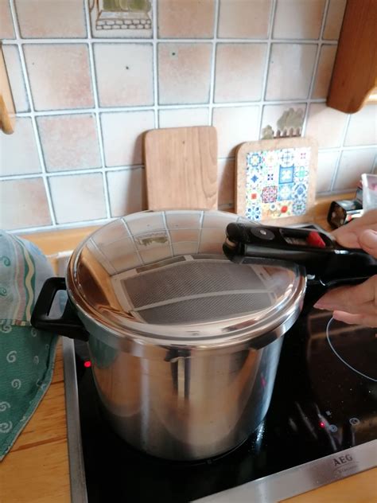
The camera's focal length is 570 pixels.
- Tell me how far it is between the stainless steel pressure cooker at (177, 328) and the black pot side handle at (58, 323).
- around 0.14 m
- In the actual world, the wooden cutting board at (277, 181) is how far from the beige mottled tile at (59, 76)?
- around 0.40 m
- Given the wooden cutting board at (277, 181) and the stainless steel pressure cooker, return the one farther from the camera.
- the wooden cutting board
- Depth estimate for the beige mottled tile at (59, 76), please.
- around 0.80 m
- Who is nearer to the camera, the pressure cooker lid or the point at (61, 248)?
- the pressure cooker lid
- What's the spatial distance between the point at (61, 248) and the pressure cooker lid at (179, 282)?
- around 0.39 m
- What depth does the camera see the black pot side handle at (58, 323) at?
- around 0.60 m
